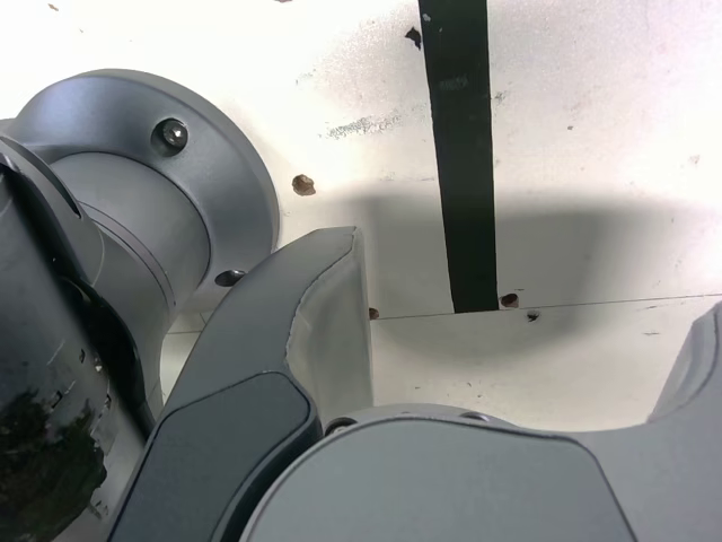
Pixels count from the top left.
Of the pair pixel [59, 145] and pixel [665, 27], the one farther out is pixel [59, 145].
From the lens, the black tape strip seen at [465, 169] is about 164 mm away.
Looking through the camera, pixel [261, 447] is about 64 mm away.
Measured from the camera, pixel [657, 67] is 137 mm away.
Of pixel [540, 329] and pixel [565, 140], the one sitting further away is pixel [540, 329].
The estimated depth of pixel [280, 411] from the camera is 68 mm.
